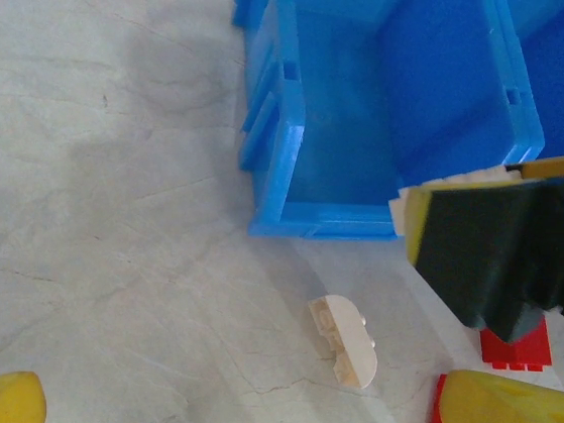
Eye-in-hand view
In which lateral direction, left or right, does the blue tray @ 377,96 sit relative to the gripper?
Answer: right
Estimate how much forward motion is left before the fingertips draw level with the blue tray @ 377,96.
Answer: 0.308 meters
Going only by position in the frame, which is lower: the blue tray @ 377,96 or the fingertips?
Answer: the fingertips
